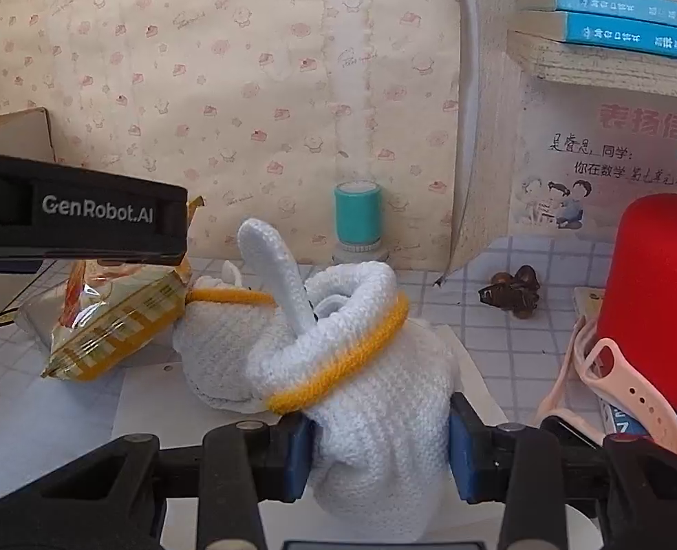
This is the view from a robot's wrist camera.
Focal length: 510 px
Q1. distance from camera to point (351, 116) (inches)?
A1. Its depth is about 11.4 inches.

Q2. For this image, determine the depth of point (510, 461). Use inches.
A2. Its depth is about 3.7 inches.

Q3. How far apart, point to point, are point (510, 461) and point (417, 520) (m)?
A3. It comes to 0.043 metres.

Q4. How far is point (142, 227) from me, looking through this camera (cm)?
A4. Estimated at 14.9 centimetres.

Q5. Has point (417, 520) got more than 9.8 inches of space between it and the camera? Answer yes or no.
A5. No

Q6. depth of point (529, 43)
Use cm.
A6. Approximately 15.2 centimetres.

